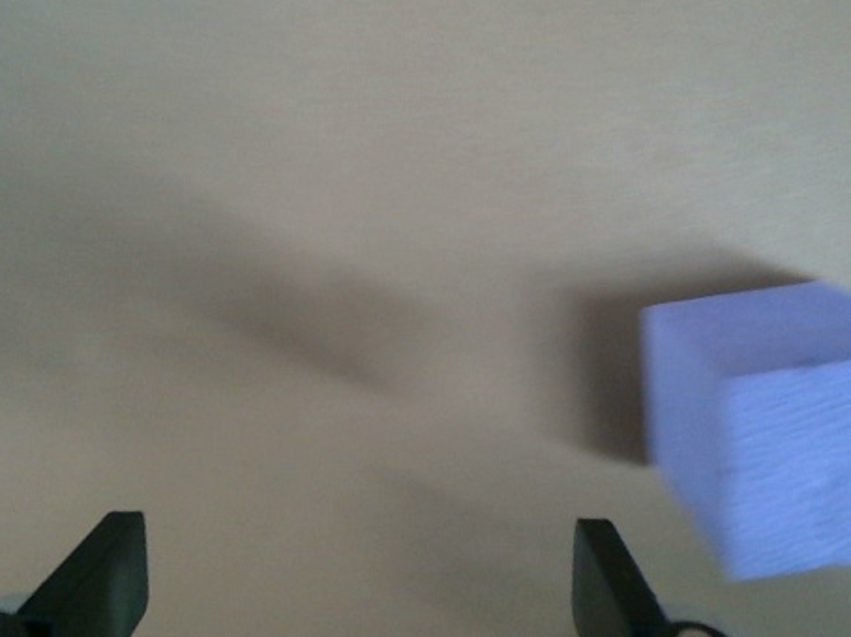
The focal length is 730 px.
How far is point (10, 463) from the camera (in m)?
0.241
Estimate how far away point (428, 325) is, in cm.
23.1
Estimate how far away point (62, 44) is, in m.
0.208
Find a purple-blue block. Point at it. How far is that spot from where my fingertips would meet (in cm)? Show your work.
Where the fingertips would meet: at (361, 554), depth ≈ 16.4 cm
Purple-blue block: at (803, 403), depth ≈ 17.6 cm
Ahead = object depth − fingertip depth = 17.6 − 16.4 = 1.2 cm
Right of the fingertips ≈ 10.7 cm
Down from the fingertips ≈ -3.2 cm
Total distance = √(ahead² + right² + down²) = √(1.2² + 10.7² + (-3.2)²) = 11.2 cm
